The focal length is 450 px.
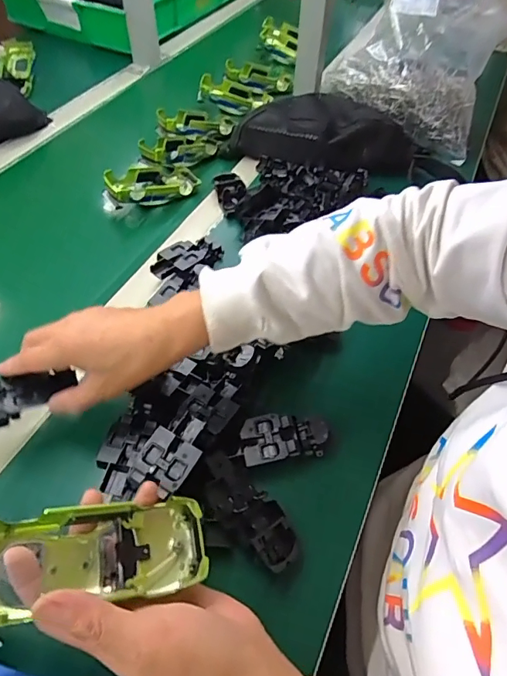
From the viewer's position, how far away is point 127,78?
87.3cm

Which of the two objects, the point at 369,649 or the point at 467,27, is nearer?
the point at 369,649

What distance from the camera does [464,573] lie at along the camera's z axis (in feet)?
0.830

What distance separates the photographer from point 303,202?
2.043ft

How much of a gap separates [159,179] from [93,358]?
15.53 inches

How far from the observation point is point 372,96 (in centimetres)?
74.4

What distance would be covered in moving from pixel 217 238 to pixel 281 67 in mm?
560

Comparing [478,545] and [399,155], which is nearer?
[478,545]

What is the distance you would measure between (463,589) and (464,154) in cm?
66.9

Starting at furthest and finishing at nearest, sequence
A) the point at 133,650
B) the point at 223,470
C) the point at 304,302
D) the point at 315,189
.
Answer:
the point at 315,189
the point at 223,470
the point at 304,302
the point at 133,650

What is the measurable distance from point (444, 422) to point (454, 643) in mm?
493

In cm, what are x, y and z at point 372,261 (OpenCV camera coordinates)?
(8.8, -5.7, 32.9)

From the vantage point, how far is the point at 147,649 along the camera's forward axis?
0.225m

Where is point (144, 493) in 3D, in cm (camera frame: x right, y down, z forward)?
(-7.2, 10.3, 30.0)

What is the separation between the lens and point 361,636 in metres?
0.401

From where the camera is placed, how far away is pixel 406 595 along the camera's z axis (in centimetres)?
31.7

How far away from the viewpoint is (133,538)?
290mm

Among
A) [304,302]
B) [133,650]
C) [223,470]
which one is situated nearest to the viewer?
[133,650]

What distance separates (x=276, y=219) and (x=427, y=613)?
1.436ft

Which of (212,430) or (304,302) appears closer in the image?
(304,302)

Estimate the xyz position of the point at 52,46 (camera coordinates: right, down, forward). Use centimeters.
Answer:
(-46.4, -67.3, 102.4)

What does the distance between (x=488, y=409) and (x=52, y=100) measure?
126.2 centimetres

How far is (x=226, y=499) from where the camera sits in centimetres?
37.3
